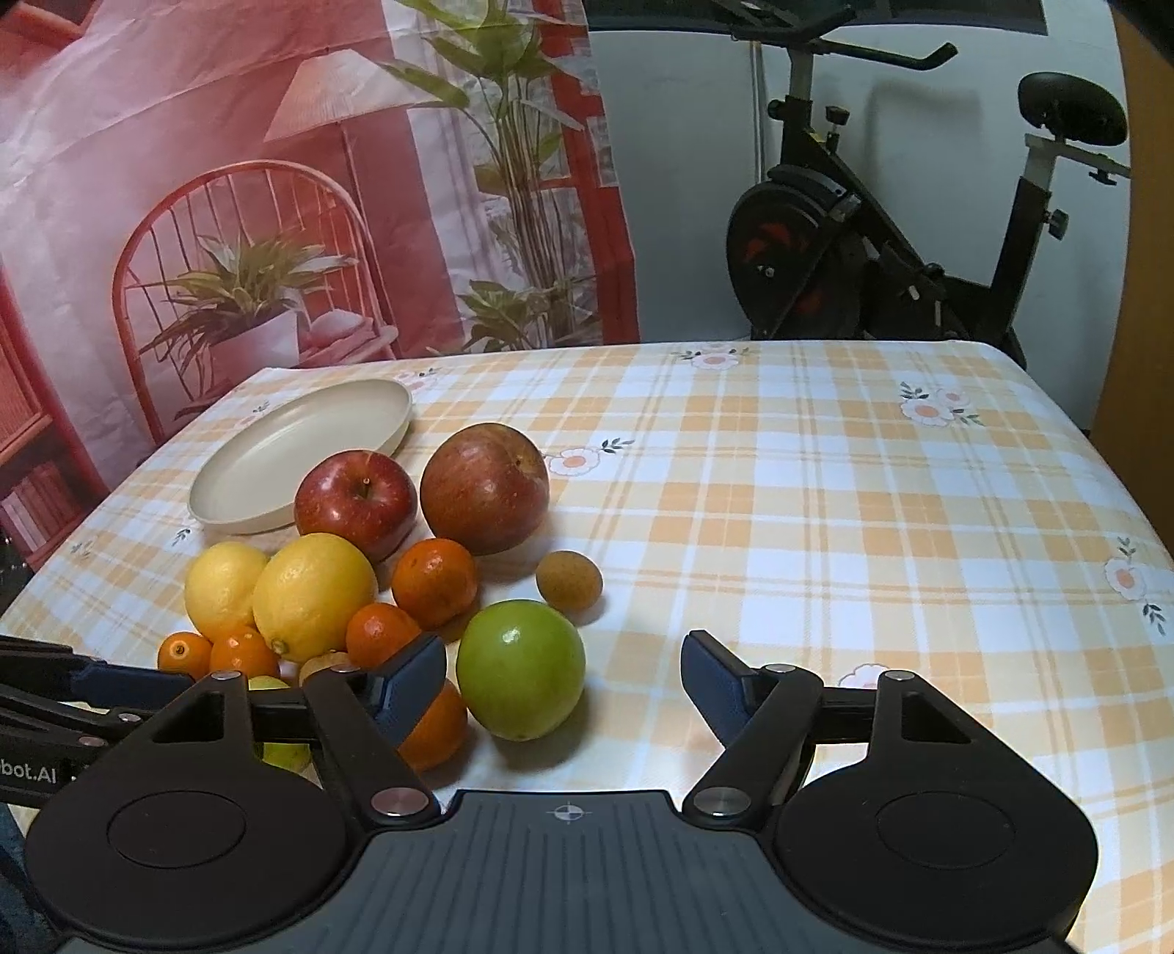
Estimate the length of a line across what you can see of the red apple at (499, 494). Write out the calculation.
Actual size ~ 6.3 cm
Edges: (429, 460), (544, 516)
Size in the image = sqrt((544 - 429)**2 + (516 - 460)**2) = 128 px
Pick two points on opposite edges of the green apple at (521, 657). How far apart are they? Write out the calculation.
Actual size ~ 4.9 cm
Edges: (510, 740), (530, 600)
Size in the image = sqrt((530 - 510)**2 + (740 - 600)**2) = 141 px
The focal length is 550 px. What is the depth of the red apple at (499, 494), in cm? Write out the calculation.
Distance from the camera = focal length * actual size / size in the image = 550 * 6.3 / 128 = 27.1 cm
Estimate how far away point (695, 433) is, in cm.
33.3
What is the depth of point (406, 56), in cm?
60.6
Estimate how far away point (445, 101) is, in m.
0.682
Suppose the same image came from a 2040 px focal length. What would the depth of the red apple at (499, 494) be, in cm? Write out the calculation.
Distance from the camera = focal length * actual size / size in the image = 2040 * 6.3 / 128 = 100.4 cm
